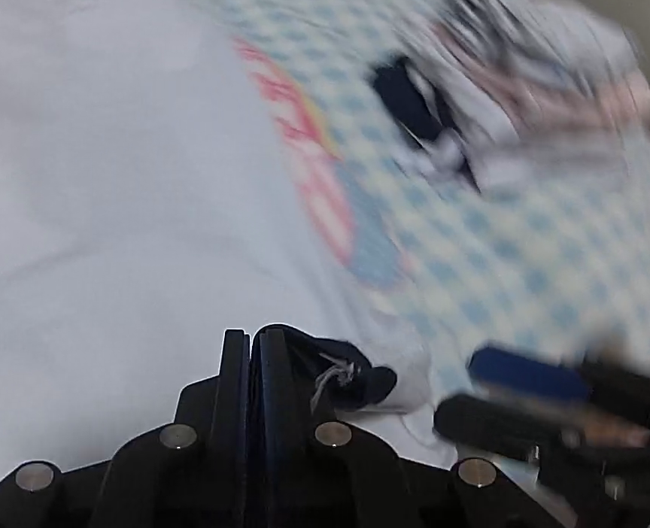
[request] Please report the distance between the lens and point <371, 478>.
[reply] 0.072m
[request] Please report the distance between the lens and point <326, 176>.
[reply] 0.230m
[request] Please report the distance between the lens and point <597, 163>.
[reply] 0.324m
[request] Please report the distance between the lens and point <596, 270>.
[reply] 0.258m
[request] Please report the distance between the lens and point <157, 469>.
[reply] 0.068m
